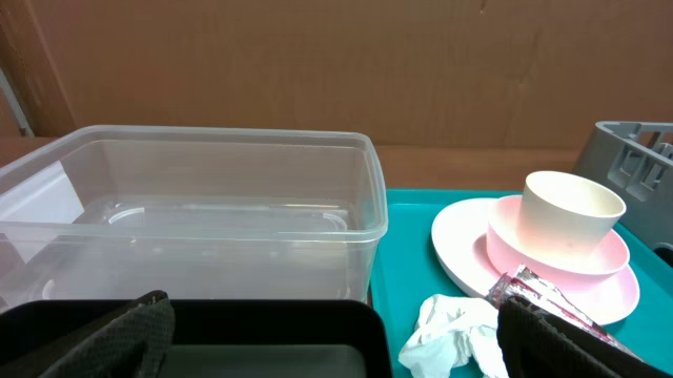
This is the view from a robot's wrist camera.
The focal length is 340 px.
If the white tissue were packed so it is in the same image column as the cup, would that mean pushing it left?
=> no
If a tool sweeps the white tissue rightward in the camera image, does the white tissue get closer to the cup?
=> yes
